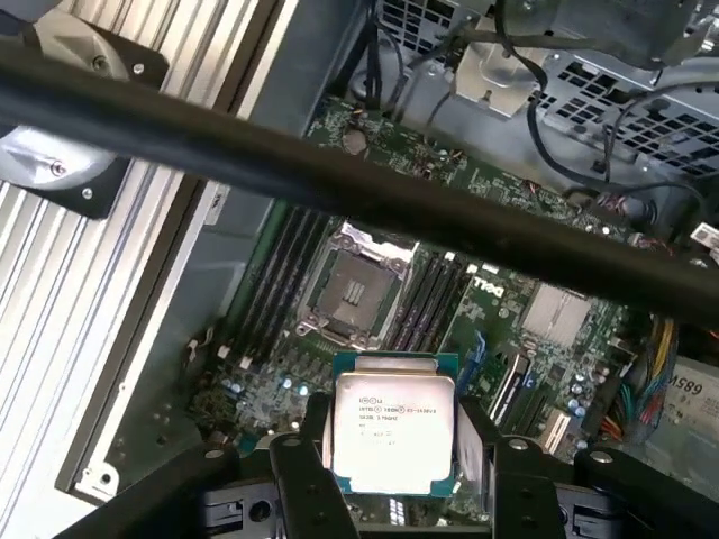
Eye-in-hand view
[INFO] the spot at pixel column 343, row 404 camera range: 16.0 centimetres
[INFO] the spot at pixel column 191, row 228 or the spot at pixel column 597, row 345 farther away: the spot at pixel column 597, row 345
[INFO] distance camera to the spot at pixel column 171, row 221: 22.6 centimetres
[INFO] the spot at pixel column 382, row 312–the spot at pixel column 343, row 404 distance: 21.4 centimetres
